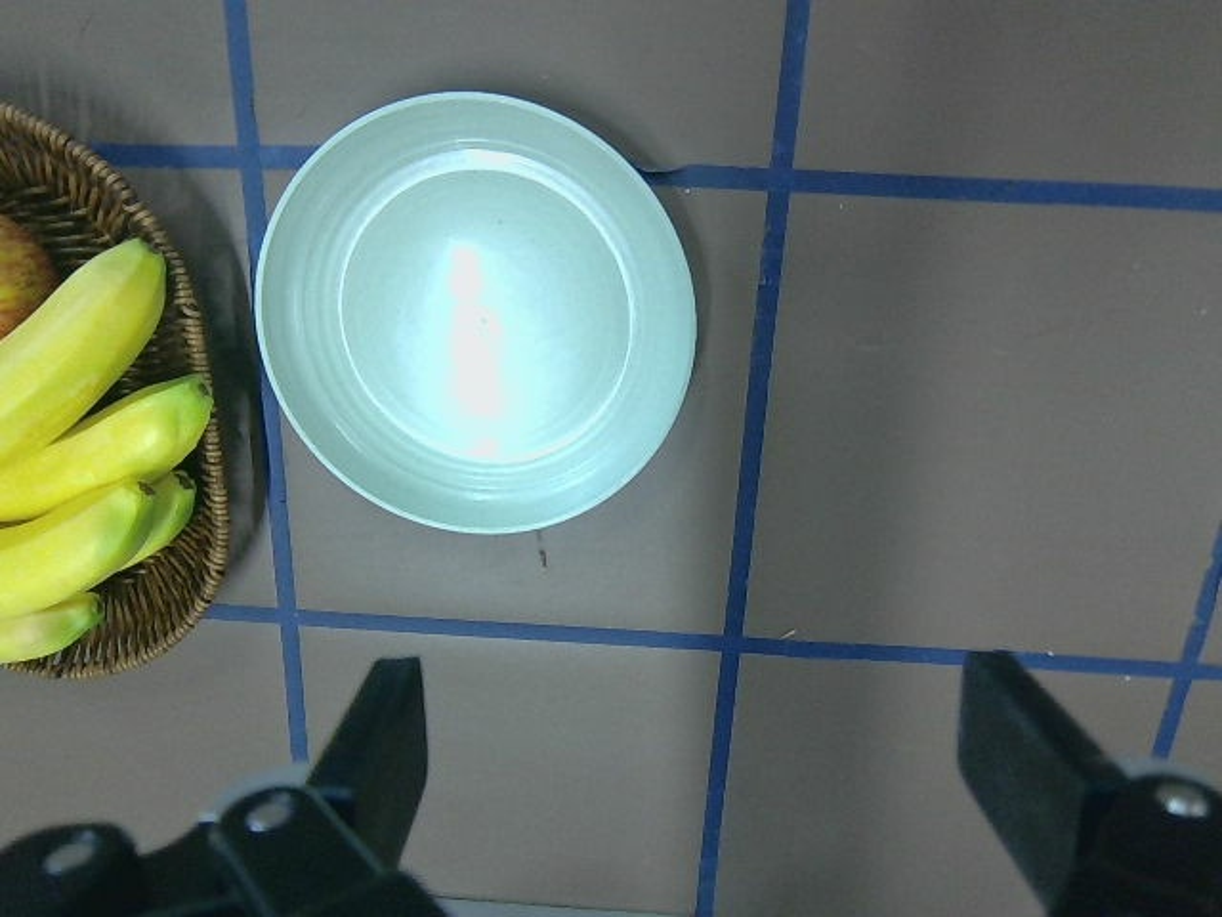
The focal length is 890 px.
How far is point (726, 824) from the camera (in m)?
0.515
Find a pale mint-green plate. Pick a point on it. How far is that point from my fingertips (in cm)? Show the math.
Where the fingertips would meet: at (690, 673), depth ≈ 15.9 cm
Pale mint-green plate: at (478, 310), depth ≈ 41.3 cm
Ahead = object depth − fingertip depth = 41.3 − 15.9 = 25.4 cm
Right of the fingertips ≈ -8.0 cm
Down from the fingertips ≈ -10.6 cm
Straight-line distance = √(ahead² + right² + down²) = √(25.4² + (-8.0)² + (-10.6)²) = 28.7 cm
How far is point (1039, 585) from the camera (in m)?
0.455
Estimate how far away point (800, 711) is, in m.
0.487
